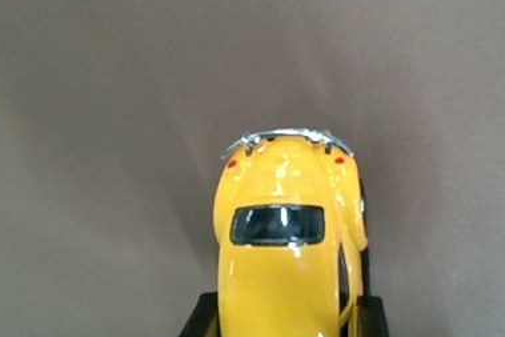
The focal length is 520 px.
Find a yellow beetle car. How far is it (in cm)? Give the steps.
Pixel: (288, 209)
Edges: (219, 297), (363, 288)
Size in pixels = √((363 - 219)² + (297 - 288)²) = 144 px
True size ≈ 4.3 cm
Depth = focal length · true size / size in pixels = 520 · 4.3 / 144 = 15.5 cm
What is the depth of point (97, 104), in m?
0.182
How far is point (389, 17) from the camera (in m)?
0.167
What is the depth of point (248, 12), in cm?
17.1
